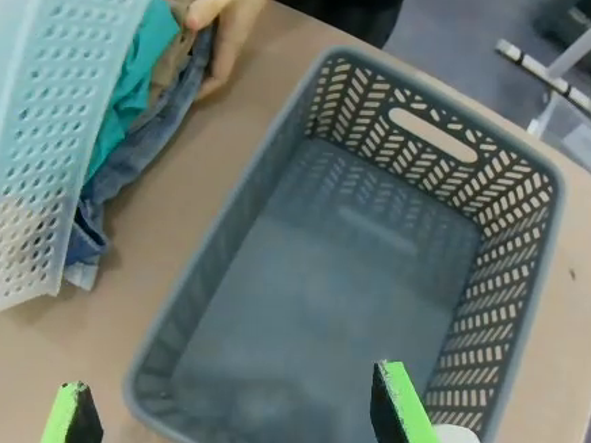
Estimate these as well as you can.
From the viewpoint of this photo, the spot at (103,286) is 39.5 centimetres away.
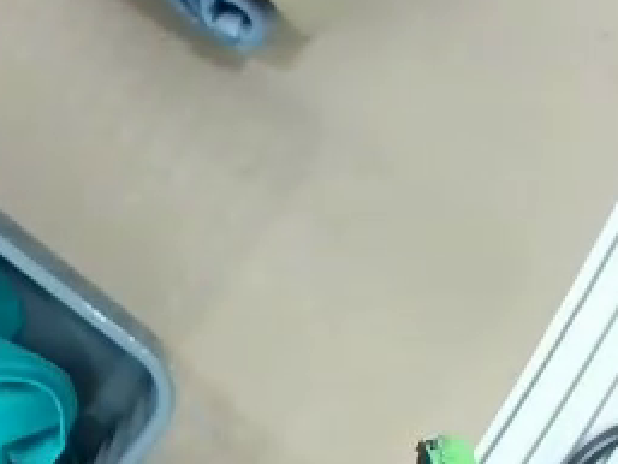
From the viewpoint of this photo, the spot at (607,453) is 62.6 centimetres away.
